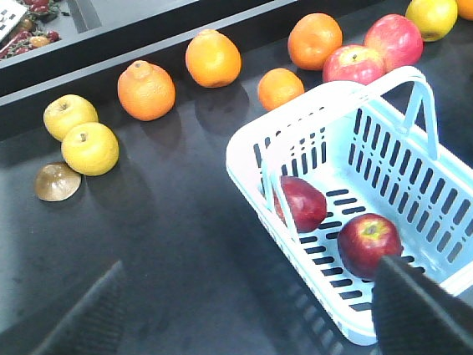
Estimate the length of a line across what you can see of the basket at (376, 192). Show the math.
Real size ≈ 19.6 cm
Opposite edges: (285, 255), (443, 147)
Size in the image = √((443 − 285)² + (255 − 147)²) = 191 px
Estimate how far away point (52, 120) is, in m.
0.67
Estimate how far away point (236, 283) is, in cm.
53.4
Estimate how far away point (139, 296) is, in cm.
53.9
